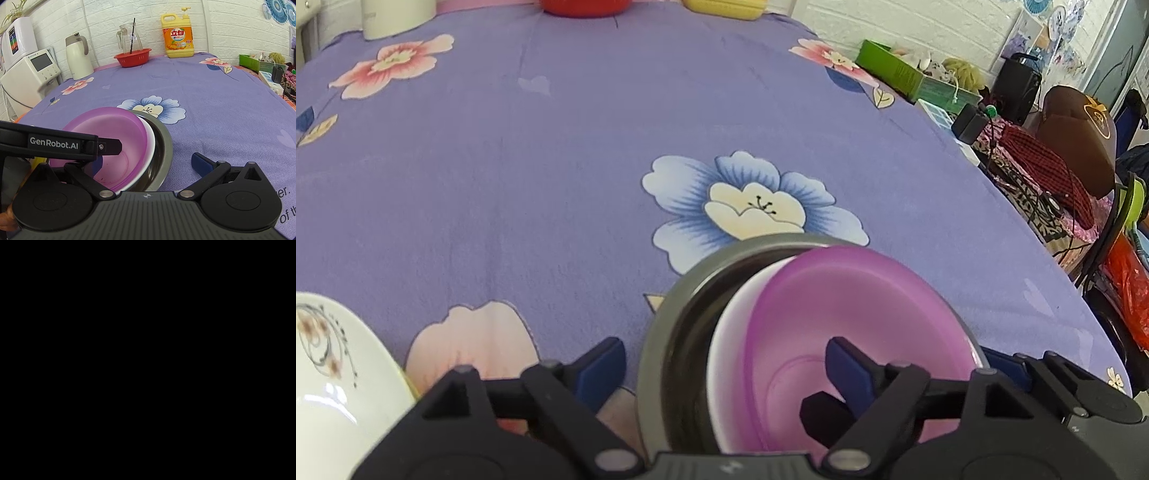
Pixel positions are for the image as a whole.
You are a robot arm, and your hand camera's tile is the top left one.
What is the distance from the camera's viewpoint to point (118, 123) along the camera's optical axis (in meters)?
0.15

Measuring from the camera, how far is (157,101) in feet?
0.91

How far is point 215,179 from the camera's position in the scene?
66 millimetres

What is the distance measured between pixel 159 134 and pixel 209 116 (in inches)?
4.71

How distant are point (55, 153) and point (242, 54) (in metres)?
0.99

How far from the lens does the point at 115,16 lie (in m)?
0.58

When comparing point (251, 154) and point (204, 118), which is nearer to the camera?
point (251, 154)

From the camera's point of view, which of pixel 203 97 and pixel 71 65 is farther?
pixel 71 65

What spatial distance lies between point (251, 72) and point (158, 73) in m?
0.52

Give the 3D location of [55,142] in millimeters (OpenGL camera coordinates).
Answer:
(-51, -12, -63)

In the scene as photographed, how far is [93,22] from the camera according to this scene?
597 millimetres

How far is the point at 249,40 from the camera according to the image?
591 mm

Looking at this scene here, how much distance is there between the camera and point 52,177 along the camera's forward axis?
61 millimetres

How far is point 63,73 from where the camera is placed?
0.77 m

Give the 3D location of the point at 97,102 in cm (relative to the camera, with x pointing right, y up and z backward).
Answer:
(-12.8, 4.5, -33.3)

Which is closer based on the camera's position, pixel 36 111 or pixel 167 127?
pixel 167 127

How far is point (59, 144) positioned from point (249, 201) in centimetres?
10.0

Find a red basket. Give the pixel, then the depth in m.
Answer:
(132, 57), 0.555 m
